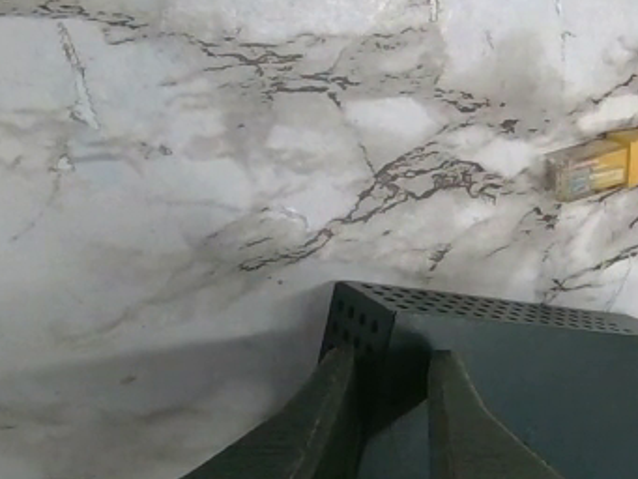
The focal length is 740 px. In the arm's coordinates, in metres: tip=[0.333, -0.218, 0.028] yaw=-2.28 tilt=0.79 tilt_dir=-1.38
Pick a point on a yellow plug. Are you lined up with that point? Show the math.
Yellow plug: at (620, 158)
Spot straight below the gripper: (392, 367)
Gap right in the image ≈ 0.074 m
Gap up in the image ≈ 0.036 m
Image right, in the arm's axes = (cos(yaw), sin(yaw)) = (cos(-2.28), sin(-2.28)) = (-0.651, -0.759)
Image up, in the arm's axes = (-sin(yaw), cos(yaw)) = (0.759, -0.651)
Move = gap right × image right + gap up × image up = 0.074 × (-0.651, -0.759) + 0.036 × (0.759, -0.651) = (-0.021, -0.080) m
Target = tip + move = (0.333, -0.218) + (-0.021, -0.080) = (0.312, -0.298) m
Distance to move = √((-0.021)² + (-0.080)²) = 0.083 m
Lined up (within 0.02 m)? 0.083 ≥ 0.02, so no
